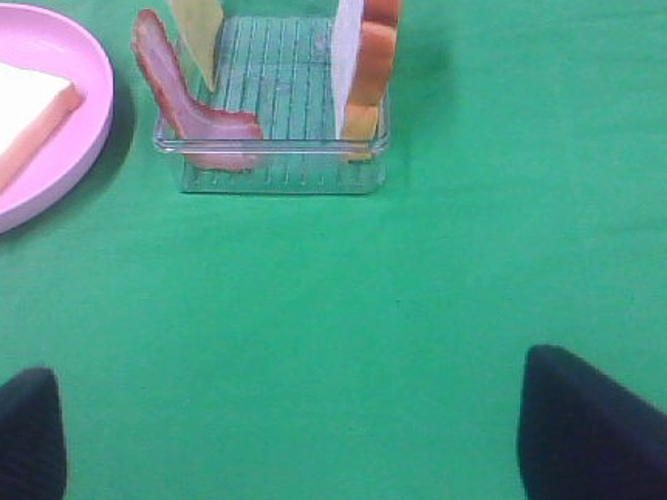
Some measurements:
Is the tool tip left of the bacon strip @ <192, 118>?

no

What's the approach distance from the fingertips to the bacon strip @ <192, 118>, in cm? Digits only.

36.1

